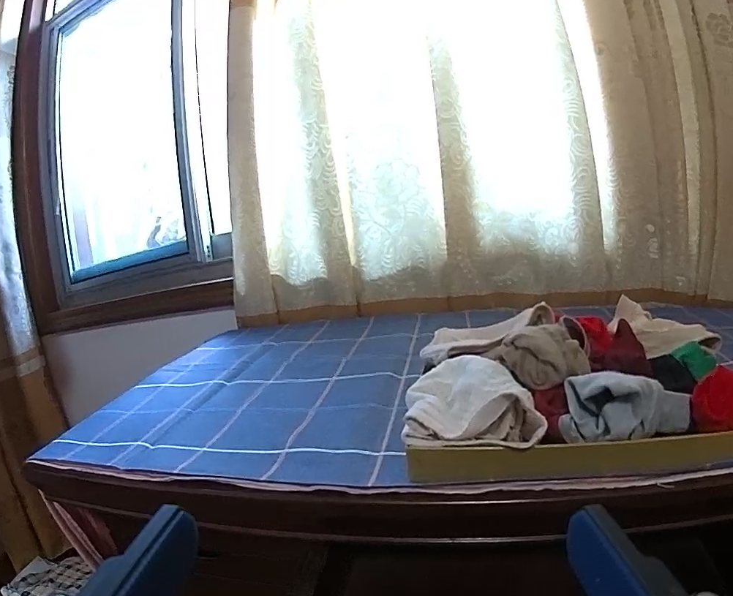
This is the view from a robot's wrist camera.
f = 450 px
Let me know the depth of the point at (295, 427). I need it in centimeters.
The depth of the point at (295, 427) is 43.3cm.
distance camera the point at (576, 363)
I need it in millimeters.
The point at (576, 363) appears at a camera distance of 347mm.
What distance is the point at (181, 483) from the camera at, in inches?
The camera is separated from the point at (181, 483) by 13.8in.
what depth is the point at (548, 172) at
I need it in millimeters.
The range from the camera to the point at (548, 172) is 750mm.
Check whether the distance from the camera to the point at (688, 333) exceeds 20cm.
Yes.
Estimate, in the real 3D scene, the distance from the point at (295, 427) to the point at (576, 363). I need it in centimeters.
distance from the point at (295, 427) to the point at (576, 363) is roughly 27.6cm
